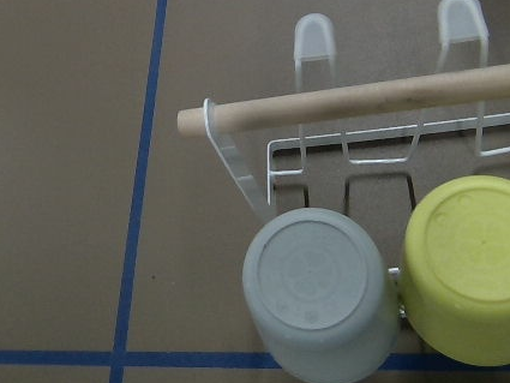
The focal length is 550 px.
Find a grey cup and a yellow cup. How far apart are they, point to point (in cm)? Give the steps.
Grey cup: at (321, 295), depth ≈ 21.6 cm
Yellow cup: at (485, 271), depth ≈ 20.3 cm
Gap in the image plane ≈ 5.9 cm
Depth gap = 21.6 − 20.3 = 1.3 cm
Distance = √(gap in the image plane² + depth gap²) = √(5.9² + 1.3²) = 6.0 cm
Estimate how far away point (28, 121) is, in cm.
50.8
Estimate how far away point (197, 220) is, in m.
0.42
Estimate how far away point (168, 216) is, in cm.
42.8
